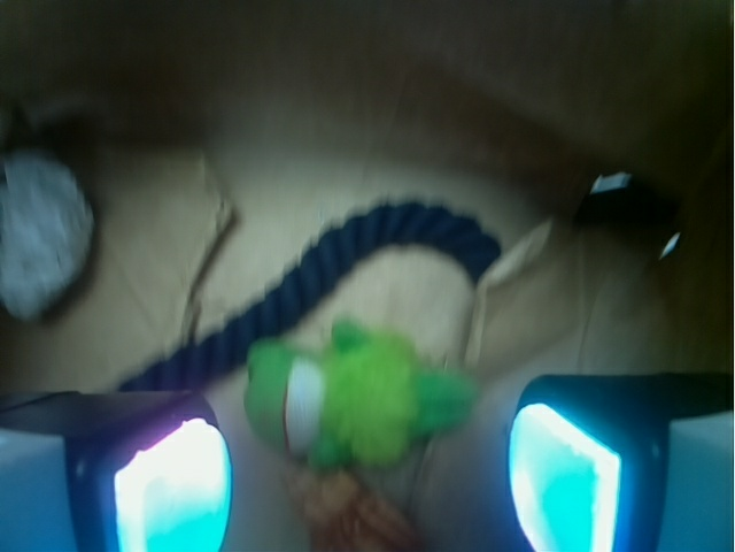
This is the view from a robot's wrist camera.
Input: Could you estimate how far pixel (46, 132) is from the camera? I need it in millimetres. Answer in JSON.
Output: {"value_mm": 151}
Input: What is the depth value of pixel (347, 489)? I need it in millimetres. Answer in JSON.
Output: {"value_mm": 124}
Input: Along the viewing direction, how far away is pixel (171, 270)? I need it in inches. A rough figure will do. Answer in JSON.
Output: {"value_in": 6}
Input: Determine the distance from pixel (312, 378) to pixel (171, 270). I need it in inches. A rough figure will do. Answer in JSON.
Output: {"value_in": 3}
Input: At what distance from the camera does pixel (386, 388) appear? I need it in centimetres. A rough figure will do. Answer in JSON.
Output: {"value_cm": 12}
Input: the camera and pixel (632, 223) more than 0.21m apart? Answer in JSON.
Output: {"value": false}
